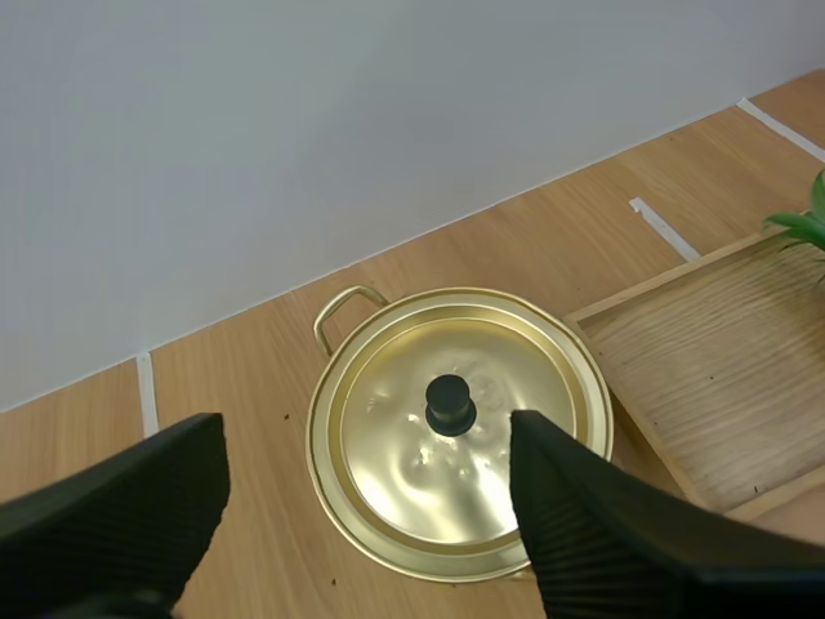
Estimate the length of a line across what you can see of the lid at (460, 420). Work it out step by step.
Physical span ≈ 16.9 cm
Edge pixels: (360, 549), (546, 311)
Span in the image = √((546 − 360)² + (549 − 311)²) = 302 px
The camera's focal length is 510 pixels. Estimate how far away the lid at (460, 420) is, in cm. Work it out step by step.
Distance = focal length × physical span ÷ span in the image = 510 × 16.9 ÷ 302 = 28.5 cm
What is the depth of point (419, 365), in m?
0.31
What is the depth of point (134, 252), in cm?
36.2
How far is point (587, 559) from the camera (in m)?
0.07
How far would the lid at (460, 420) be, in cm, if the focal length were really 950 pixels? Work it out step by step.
Distance = focal length × physical span ÷ span in the image = 950 × 16.9 ÷ 302 = 53.2 cm
